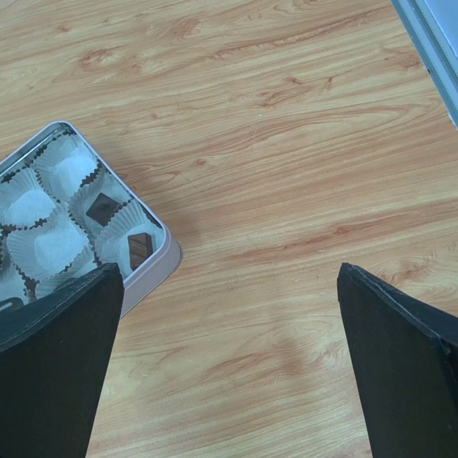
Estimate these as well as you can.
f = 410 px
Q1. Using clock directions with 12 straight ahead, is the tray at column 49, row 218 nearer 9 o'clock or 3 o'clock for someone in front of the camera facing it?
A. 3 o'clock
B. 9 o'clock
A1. A

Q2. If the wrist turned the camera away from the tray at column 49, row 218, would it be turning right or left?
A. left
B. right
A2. B

